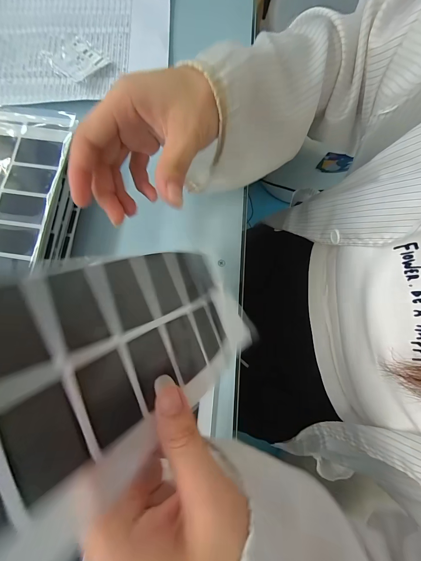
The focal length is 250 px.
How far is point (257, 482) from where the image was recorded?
0.143m

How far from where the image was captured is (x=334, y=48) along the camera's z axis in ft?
0.806

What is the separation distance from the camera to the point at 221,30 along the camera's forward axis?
0.683 meters

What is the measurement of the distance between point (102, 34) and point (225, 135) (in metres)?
0.299

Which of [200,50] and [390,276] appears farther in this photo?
[200,50]

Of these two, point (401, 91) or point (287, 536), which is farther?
point (401, 91)

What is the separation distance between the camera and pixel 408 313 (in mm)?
206

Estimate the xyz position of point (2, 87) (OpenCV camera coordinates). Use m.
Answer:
(-0.263, -0.244, 0.319)

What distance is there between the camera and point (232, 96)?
0.175 m

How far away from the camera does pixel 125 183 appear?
216 millimetres

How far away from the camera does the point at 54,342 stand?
107 millimetres

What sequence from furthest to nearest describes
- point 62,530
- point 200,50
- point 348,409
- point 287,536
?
point 200,50
point 348,409
point 287,536
point 62,530

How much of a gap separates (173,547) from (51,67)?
0.476m

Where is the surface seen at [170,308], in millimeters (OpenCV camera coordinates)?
(-27, 18, 167)

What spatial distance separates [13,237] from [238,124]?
20.9 centimetres

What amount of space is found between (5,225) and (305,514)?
319mm

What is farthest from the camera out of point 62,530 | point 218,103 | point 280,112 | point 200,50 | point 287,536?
point 200,50

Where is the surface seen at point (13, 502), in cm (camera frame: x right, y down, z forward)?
(-6.6, 7.4, 8.5)

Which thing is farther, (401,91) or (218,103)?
(401,91)

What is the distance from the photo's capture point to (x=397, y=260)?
0.213m

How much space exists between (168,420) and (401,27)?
13.57 inches

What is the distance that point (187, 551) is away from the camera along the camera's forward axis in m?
0.101

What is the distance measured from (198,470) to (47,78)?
17.60 inches
